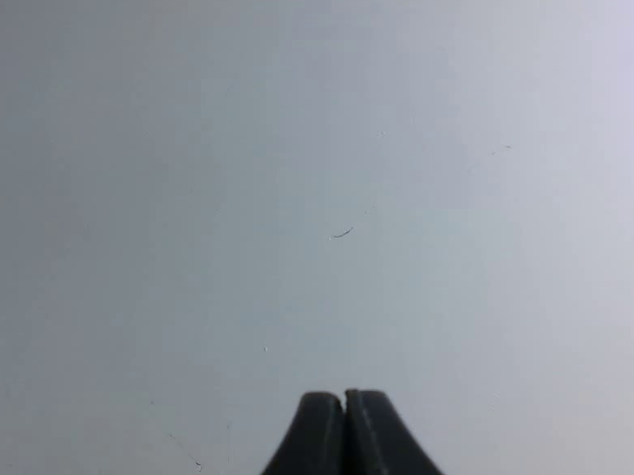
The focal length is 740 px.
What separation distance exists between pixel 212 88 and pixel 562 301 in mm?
228

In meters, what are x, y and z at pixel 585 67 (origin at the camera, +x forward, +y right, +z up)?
(0.434, 0.156, 0.099)

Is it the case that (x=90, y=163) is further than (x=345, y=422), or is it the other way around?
(x=90, y=163)

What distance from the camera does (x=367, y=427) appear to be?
3.91 inches

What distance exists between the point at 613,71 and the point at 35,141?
32.7 cm

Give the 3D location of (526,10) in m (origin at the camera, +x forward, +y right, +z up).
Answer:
(0.434, 0.122, 0.132)

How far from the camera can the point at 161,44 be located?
0.404m

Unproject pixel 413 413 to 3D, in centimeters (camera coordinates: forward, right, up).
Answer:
(39.5, 5.2, -9.5)

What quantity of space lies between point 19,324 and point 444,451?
0.232 m

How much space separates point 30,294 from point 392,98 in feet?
0.727

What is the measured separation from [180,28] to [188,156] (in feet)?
0.234

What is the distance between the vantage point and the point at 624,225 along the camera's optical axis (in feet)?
1.397

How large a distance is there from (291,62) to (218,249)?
11.2 cm

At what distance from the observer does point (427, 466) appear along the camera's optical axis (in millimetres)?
90

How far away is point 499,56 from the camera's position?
1.406ft

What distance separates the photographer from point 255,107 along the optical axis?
16.01 inches

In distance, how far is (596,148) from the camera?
0.429 m

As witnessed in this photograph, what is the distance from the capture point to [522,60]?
0.430 meters

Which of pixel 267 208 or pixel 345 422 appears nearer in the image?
pixel 345 422

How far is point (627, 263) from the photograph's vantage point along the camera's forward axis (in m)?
0.423
